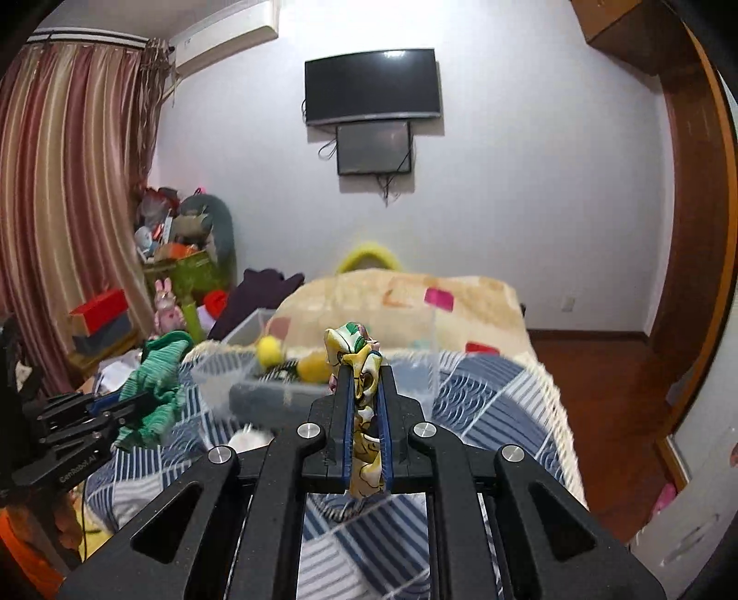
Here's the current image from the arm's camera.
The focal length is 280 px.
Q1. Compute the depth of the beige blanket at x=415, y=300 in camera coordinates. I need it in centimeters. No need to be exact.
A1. 78 cm

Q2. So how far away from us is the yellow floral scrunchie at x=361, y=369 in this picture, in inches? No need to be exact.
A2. 5 in

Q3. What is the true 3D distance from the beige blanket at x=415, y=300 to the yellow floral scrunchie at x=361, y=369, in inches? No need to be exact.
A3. 27 in

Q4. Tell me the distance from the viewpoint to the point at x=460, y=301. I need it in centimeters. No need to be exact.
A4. 78 cm

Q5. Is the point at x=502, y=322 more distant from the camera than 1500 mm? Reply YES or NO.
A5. NO

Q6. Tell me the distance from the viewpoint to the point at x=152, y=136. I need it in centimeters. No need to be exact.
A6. 143 cm

